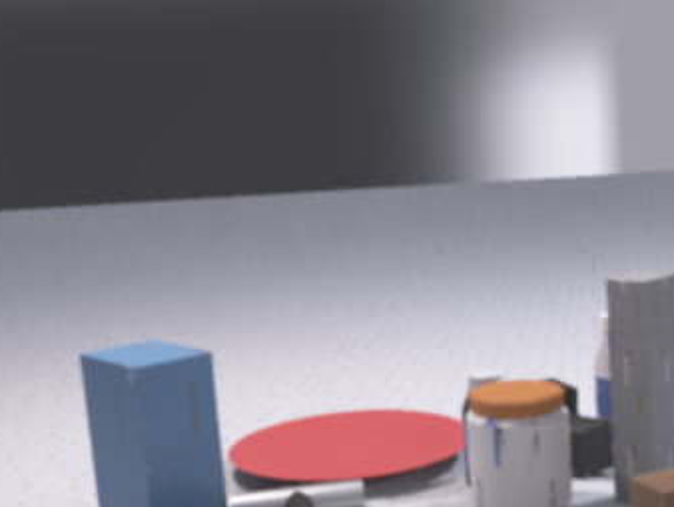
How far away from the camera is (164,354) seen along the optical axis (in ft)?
2.928

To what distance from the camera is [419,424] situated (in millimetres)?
1175

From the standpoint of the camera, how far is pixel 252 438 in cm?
115.9

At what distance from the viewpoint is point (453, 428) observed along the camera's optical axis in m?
1.135

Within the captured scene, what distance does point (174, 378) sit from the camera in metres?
0.869

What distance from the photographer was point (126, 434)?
0.875 metres

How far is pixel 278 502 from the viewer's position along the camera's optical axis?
94.9 centimetres

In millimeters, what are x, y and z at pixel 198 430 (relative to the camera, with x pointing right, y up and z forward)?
(-106, -135, 883)

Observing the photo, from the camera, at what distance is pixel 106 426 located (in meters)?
0.902

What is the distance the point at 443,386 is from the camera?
1392 millimetres
